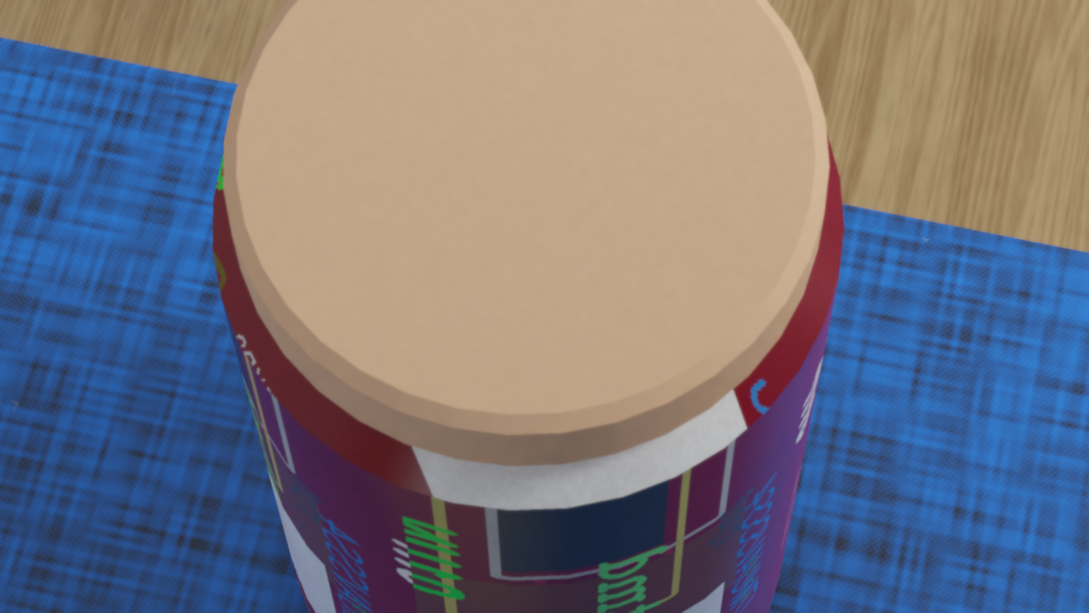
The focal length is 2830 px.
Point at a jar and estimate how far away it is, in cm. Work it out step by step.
Pixel: (530, 298)
Opposite edges: (224, 306), (832, 306)
Size in pixels = 832 - 224 = 608 px
Actual size ≈ 8.4 cm
Depth = focal length · actual size / size in pixels = 2830 · 8.4 / 608 = 39.1 cm
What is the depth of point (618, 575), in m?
0.41
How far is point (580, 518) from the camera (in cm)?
38.3
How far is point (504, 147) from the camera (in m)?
0.38
